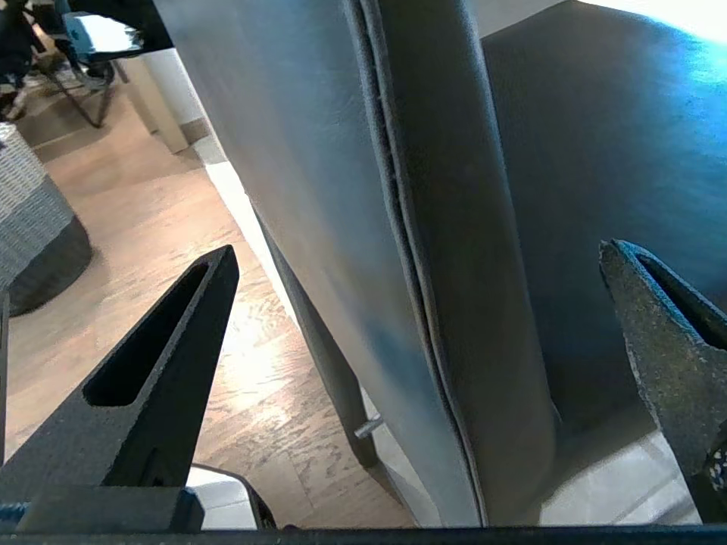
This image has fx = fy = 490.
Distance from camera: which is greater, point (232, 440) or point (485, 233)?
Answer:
point (232, 440)
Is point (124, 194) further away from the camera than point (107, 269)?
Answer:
yes
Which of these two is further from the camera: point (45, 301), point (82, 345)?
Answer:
point (45, 301)
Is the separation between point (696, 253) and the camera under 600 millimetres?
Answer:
yes
